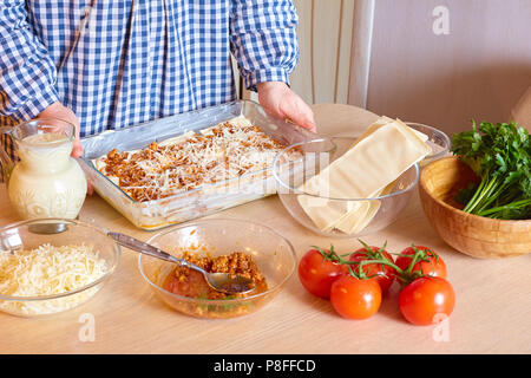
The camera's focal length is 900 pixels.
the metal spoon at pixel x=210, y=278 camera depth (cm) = 109.5
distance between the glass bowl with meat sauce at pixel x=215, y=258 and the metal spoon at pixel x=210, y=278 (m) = 0.054
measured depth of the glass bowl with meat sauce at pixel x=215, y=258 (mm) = 1144
